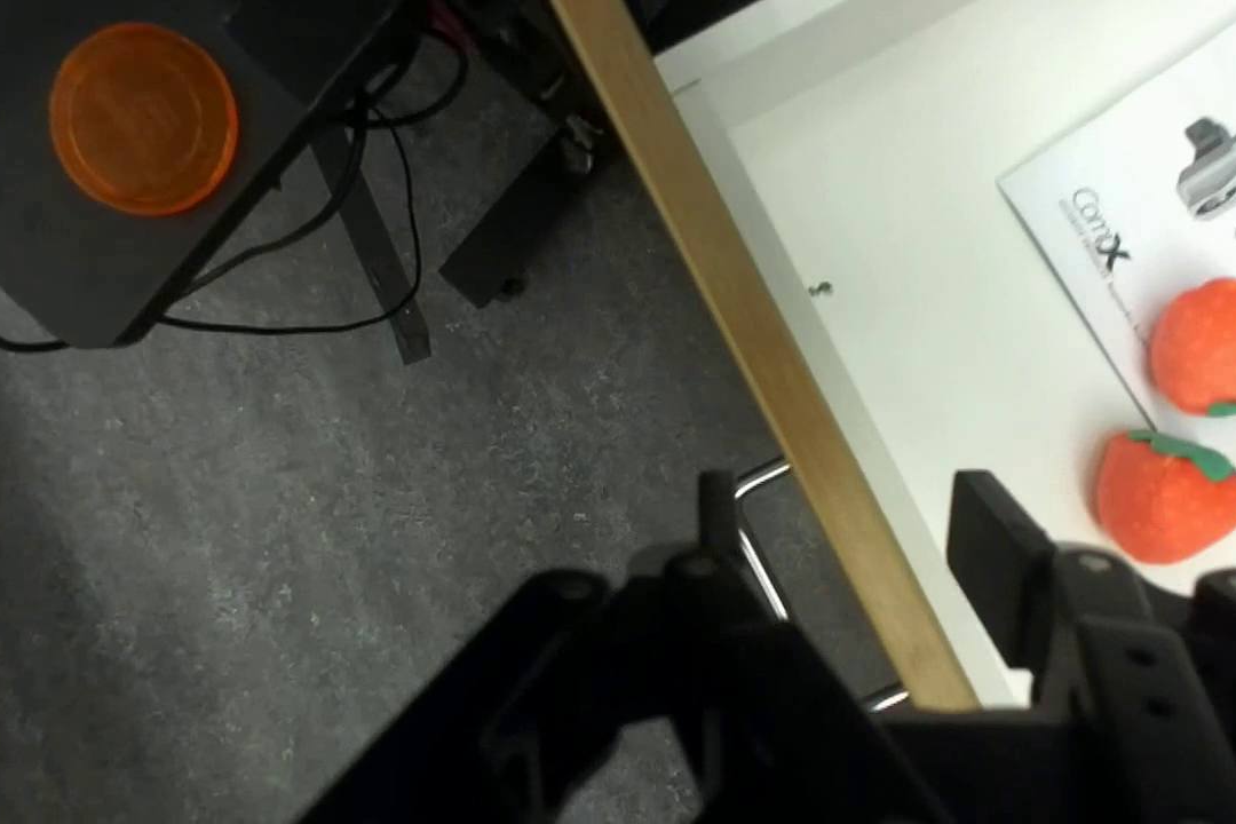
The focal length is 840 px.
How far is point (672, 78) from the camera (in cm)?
26.3
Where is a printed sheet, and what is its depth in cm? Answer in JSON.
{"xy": [1107, 195], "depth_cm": 34.0}
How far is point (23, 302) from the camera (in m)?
0.30
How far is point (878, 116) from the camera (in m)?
0.34
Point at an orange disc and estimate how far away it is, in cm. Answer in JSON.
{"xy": [144, 120], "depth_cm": 29.4}
